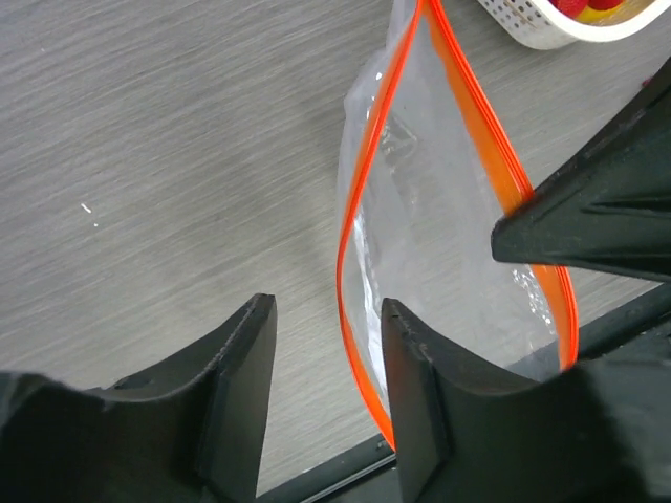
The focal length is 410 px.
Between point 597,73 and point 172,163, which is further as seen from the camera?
point 597,73

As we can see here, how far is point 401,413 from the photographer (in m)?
0.100

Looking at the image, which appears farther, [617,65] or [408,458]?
[617,65]

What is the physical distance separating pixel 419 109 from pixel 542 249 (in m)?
0.296

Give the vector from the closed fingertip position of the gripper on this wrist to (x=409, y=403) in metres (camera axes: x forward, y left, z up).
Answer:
(-0.060, -0.019, -0.015)

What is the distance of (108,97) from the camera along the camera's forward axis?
1.239ft

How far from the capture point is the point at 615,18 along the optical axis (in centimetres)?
35.4

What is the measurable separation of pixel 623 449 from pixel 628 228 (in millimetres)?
131

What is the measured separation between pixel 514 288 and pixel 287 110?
29.7cm

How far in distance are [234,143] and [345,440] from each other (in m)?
0.321

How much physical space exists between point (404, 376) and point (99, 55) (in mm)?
419

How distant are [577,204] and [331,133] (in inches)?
11.71

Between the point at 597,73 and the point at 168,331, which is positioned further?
the point at 597,73

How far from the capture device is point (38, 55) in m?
0.368

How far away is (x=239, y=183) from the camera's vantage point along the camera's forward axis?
39.7cm

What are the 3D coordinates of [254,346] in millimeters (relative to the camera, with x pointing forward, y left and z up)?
(102, 20, -23)

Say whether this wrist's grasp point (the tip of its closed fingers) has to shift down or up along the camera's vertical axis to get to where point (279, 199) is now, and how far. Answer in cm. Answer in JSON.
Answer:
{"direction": "up", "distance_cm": 7.1}

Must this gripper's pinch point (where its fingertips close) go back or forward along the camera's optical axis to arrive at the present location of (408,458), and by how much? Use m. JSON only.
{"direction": "back", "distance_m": 0.052}

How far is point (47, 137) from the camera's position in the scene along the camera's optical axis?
37.4 centimetres

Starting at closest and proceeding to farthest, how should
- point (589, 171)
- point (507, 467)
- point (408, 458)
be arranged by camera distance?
1. point (507, 467)
2. point (408, 458)
3. point (589, 171)

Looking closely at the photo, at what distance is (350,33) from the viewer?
1.310 feet

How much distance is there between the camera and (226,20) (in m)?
0.385

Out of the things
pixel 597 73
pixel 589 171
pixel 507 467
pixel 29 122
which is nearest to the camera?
pixel 507 467

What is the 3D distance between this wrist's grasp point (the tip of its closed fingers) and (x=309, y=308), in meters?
0.267

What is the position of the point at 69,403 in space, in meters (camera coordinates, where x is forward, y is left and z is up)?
(0.037, 0.024, -0.014)

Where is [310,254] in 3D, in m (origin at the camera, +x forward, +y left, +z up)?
(0.409, 0.025, 0.000)

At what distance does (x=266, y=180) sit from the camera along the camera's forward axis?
39.9 cm
